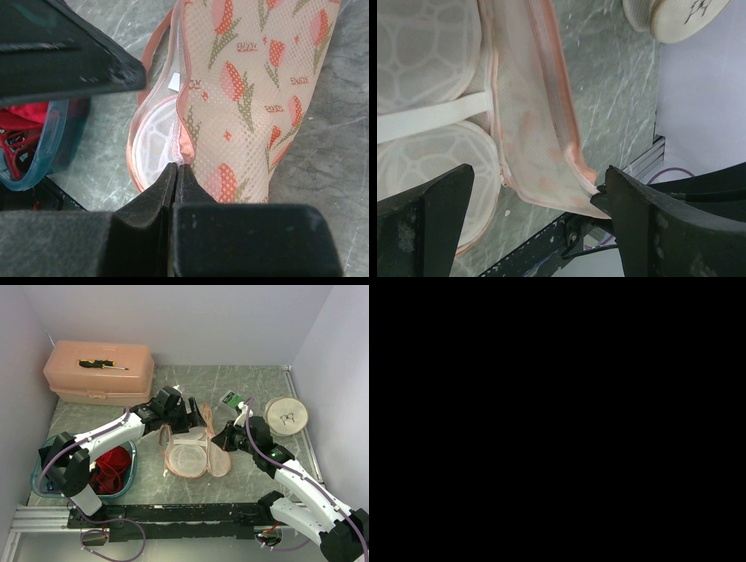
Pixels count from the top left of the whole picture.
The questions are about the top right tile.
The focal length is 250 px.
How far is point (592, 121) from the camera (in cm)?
43.0
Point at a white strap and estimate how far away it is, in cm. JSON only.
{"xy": [407, 122], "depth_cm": 21.8}
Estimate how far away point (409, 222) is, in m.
0.082
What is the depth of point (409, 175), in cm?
24.9
